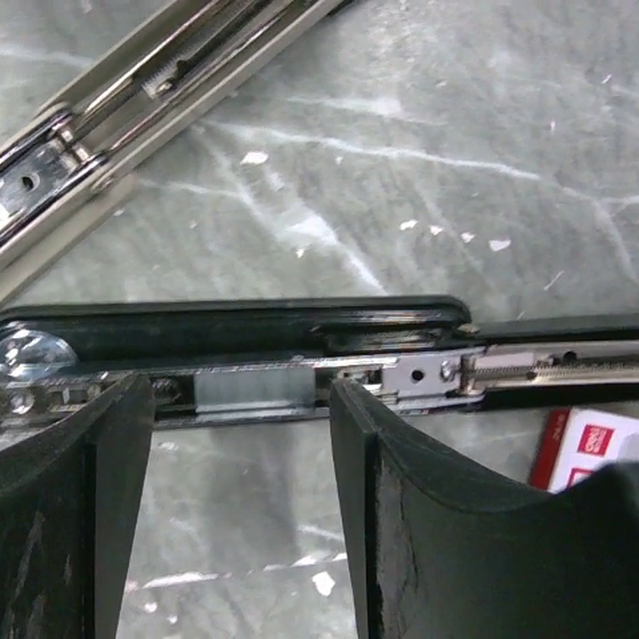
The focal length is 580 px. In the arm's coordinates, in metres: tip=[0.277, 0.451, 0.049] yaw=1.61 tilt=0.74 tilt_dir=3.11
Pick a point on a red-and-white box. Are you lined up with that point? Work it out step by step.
Red-and-white box: at (591, 438)
Where the gripper would land, going straight down: (240, 384)
Error right in the picture: about 0.114 m
Error up in the picture: about -0.025 m
Picture right, in the arm's axes = (cos(yaw), sin(yaw)) = (cos(1.61), sin(1.61)) = (-0.039, 0.999)
Picture up, in the arm's axes = (-sin(yaw), cos(yaw)) = (-0.999, -0.039)
Move = error right * picture right + error up * picture up = 0.114 * (-0.039, 0.999) + (-0.025) * (-0.999, -0.039) = (0.021, 0.115) m
New position = tip + move = (0.277, 0.451) + (0.021, 0.115) = (0.298, 0.566) m
Distance to move = sqrt(0.021^2 + 0.115^2) = 0.117 m
Lined up (within 0.02 m)? 0.117 >= 0.02, so no
